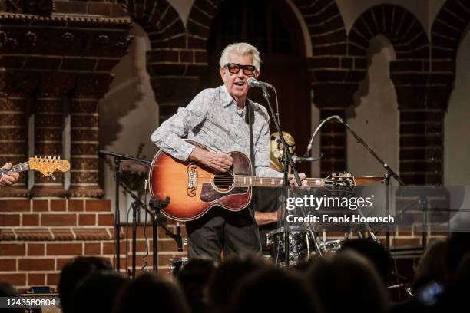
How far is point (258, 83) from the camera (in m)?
9.60
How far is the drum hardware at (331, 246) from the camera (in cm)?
1262.5
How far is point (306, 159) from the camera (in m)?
12.62
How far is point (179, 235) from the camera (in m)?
12.53
